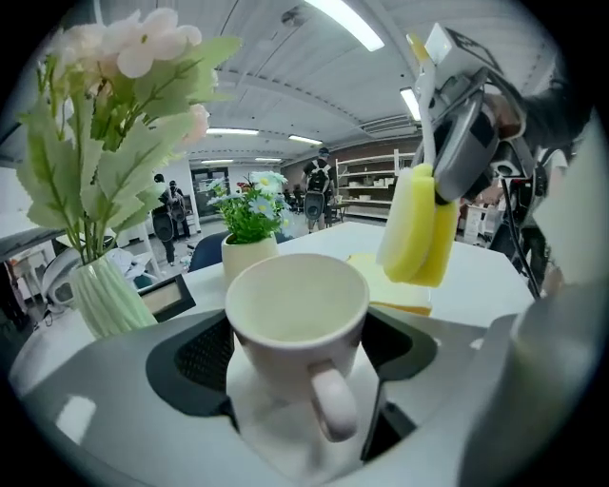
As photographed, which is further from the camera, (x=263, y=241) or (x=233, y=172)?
(x=233, y=172)

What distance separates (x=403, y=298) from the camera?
0.424 feet

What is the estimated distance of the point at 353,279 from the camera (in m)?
0.09

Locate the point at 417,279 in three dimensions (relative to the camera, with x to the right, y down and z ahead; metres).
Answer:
(0.091, 0.030, 0.094)

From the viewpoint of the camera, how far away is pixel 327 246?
14.83 inches

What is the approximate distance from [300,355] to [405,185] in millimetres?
123

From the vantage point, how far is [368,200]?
12.814 feet

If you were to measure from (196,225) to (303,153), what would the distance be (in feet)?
14.15

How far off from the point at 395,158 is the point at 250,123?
3.79m

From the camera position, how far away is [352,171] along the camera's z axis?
165.73 inches

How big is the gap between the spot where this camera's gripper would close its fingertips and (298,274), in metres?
0.03

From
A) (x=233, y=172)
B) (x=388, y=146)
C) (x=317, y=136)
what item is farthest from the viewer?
(x=233, y=172)

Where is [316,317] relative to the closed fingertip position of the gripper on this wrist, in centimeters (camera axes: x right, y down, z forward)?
(0.4, 1.0, 0.1)

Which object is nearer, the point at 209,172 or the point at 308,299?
the point at 308,299

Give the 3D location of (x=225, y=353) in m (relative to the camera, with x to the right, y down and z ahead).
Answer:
(-0.051, 0.077, 0.076)

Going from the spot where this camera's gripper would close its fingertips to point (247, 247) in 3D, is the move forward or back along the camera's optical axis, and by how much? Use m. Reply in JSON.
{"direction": "forward", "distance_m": 0.086}

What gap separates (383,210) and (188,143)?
177.56 inches

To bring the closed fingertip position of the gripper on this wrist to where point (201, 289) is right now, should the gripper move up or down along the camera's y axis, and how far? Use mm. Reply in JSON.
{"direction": "down", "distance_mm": 33}

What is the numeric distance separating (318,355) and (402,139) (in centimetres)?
501.7

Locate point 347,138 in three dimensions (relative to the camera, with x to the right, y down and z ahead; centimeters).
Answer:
(156.4, -347.1, 414.2)

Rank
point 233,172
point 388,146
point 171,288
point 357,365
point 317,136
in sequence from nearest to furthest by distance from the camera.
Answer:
point 357,365, point 171,288, point 388,146, point 317,136, point 233,172

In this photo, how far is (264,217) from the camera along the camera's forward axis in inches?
6.89

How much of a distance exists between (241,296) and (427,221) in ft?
0.45

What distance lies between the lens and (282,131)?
3.58 metres

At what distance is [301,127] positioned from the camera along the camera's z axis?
342.9 centimetres

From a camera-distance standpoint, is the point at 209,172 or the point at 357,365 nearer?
the point at 357,365

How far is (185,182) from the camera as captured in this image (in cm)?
340.4
